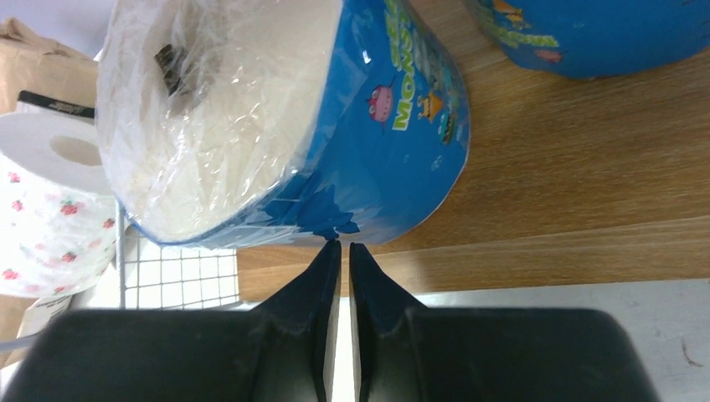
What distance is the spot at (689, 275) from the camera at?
11.8 cm
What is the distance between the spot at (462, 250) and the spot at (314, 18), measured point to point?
11.5 cm
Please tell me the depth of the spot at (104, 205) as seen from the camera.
27.5 cm
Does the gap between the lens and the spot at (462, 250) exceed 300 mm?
No
